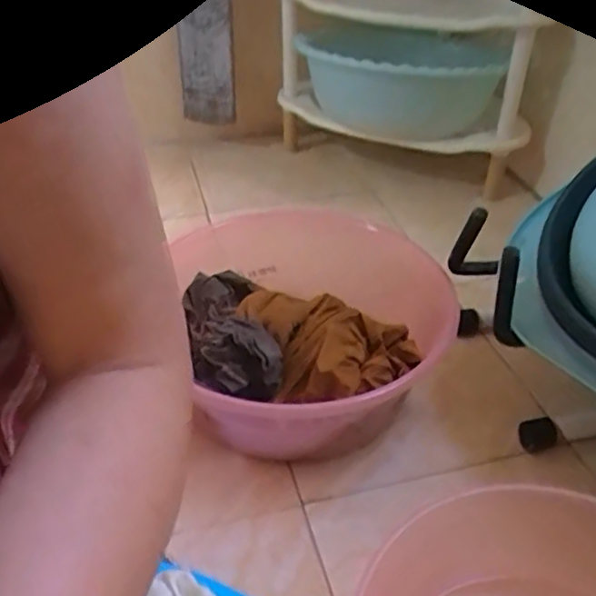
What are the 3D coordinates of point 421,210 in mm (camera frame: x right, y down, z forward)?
(220, -156, 1134)

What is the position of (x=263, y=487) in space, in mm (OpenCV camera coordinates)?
(-35, 188, 631)

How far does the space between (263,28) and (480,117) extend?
0.402m

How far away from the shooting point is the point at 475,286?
2.882 feet

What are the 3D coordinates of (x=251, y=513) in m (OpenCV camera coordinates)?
(-0.045, 0.206, 0.609)

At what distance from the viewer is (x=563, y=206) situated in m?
0.648

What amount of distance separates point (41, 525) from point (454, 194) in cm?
97.2

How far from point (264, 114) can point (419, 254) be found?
588mm

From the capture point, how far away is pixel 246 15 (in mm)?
1087

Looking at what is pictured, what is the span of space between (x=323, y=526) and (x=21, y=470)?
39.9 cm

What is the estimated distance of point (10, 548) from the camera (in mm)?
230

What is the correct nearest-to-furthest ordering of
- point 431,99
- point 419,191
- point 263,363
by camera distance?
point 263,363 < point 431,99 < point 419,191

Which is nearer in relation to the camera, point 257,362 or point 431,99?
point 257,362

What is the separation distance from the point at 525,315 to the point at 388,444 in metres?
0.199

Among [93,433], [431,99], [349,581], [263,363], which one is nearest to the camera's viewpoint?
[93,433]

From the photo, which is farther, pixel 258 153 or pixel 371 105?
pixel 258 153

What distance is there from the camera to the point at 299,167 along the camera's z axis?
123.4 cm

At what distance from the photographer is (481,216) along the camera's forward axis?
65.7 cm

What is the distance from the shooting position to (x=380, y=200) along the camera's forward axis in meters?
1.172

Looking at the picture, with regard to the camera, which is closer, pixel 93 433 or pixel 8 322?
pixel 93 433

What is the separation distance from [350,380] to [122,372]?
35.6cm

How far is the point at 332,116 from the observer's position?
3.645 feet

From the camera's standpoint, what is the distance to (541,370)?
726mm
